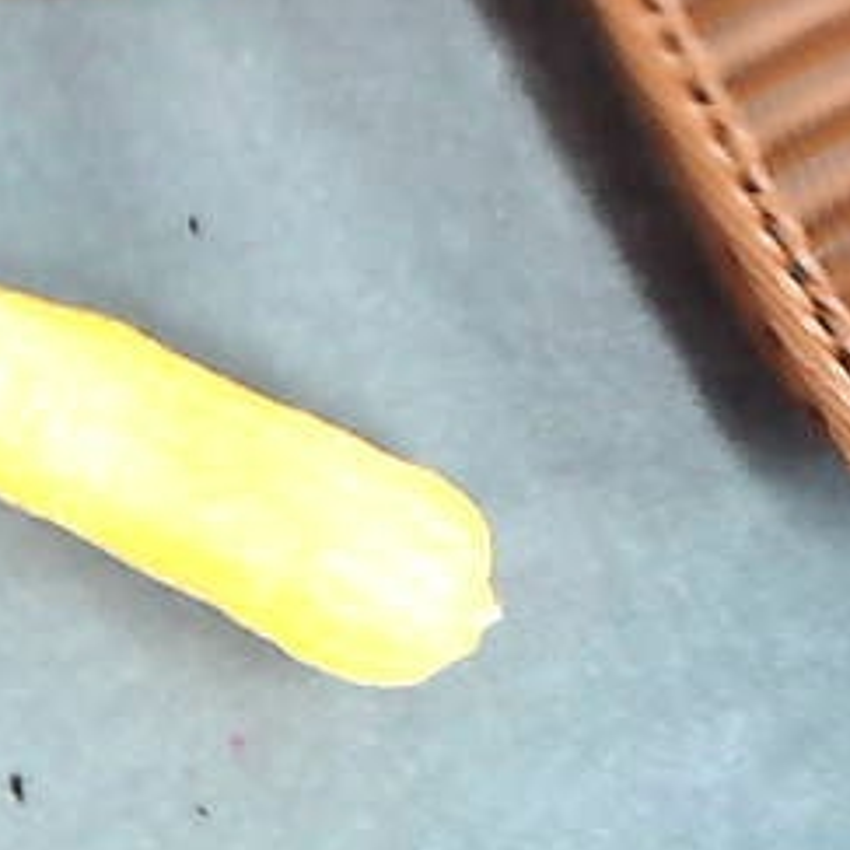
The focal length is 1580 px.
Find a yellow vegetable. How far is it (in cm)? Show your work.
Position in the image: (330, 543)
Opposite edges: (123, 557), (213, 371)
Size in pixels = √((213 - 123)² + (557 - 371)²) = 207 px
Real size ≈ 3.8 cm
Distance from the camera = focal length · real size / size in pixels = 1580 · 3.8 / 207 = 29.0 cm
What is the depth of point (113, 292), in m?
0.333
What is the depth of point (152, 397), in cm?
28.8
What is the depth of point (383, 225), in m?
0.365
